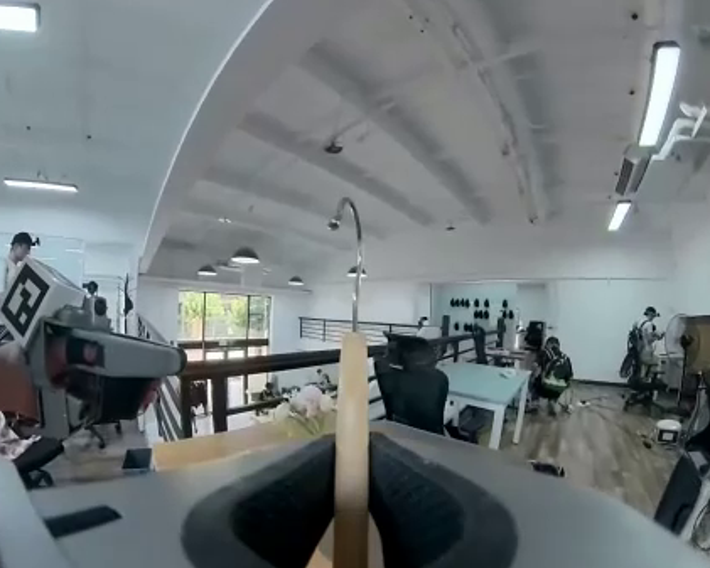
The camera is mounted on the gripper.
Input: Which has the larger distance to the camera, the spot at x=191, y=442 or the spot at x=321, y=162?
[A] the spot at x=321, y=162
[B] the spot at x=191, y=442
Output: A
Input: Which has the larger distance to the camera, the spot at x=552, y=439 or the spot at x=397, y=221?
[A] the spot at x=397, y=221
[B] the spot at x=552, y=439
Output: A
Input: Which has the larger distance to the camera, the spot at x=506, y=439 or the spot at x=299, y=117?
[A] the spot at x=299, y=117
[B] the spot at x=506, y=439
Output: A
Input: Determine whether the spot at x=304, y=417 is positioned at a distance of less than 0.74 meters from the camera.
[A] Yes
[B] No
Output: A
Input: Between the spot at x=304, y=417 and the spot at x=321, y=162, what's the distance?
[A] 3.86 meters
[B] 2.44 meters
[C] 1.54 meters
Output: A
